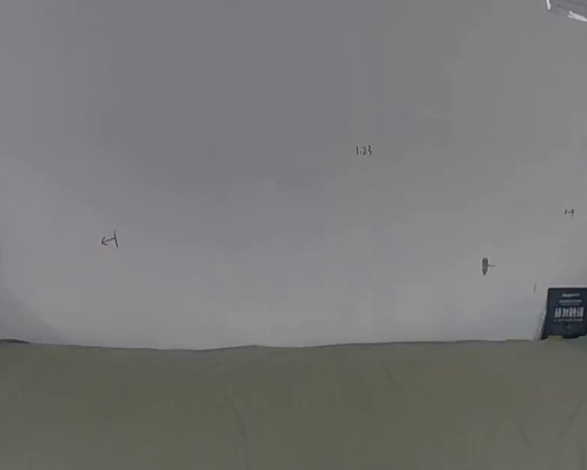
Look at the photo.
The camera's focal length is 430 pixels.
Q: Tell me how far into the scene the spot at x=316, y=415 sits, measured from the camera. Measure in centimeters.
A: 70.0 cm
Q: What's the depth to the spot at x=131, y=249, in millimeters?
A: 1041 mm
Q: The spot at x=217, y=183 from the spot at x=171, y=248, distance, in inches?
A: 7.9 in
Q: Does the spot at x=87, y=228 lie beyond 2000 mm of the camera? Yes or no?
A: no
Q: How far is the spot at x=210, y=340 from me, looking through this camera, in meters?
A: 1.076 m
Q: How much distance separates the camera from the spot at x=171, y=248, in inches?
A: 41.1 in
